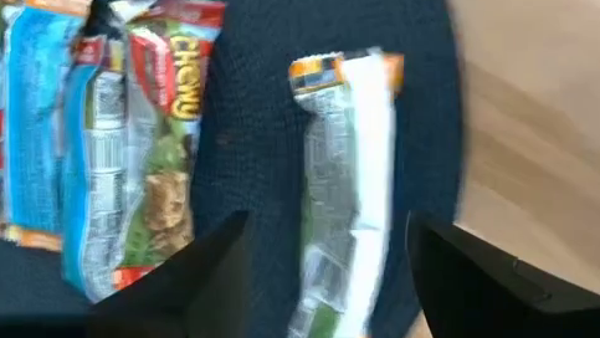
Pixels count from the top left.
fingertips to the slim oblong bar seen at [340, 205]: 46 millimeters
